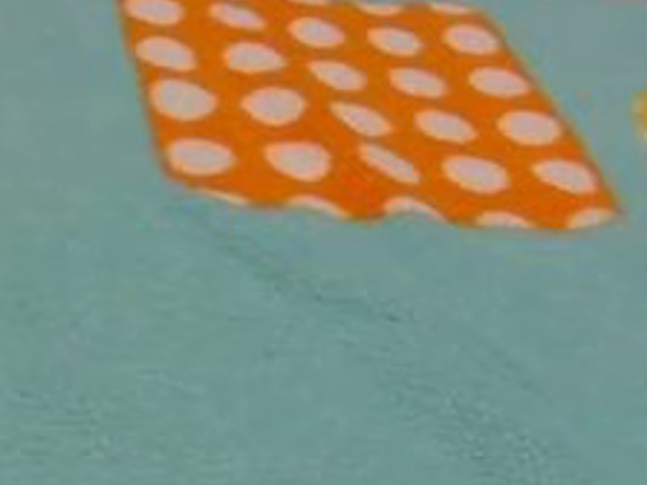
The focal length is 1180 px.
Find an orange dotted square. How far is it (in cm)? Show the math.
Location: (290, 96)
Edge pixels: (141, 85), (569, 127)
Span in pixels = sqrt((569 - 141)^2 + (127 - 85)^2) = 430 px
True span ≈ 13.7 cm
Distance = focal length * true span / span in pixels = 1180 * 13.7 / 430 = 37.6 cm
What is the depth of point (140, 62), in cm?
35.7
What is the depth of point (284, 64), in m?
0.371
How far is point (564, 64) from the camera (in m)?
0.410
